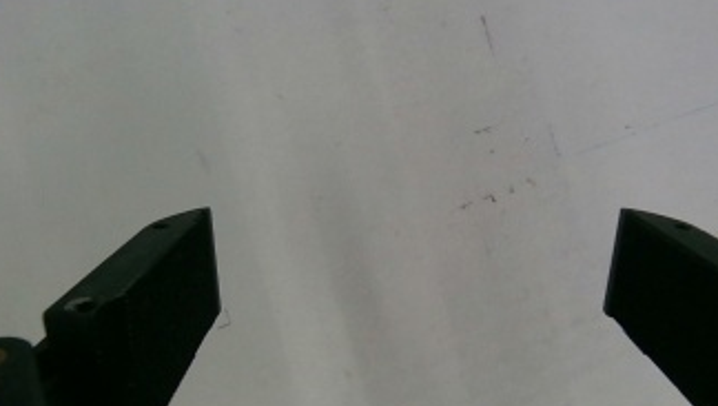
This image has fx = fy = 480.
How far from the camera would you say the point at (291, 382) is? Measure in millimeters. 194 mm.
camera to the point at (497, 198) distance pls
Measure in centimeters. 19.6 cm.
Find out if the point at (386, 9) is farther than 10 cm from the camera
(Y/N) Y.
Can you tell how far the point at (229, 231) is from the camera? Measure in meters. 0.192 m.
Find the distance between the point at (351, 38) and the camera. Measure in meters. 0.192 m.
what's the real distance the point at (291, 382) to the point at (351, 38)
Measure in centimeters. 14.0 cm.
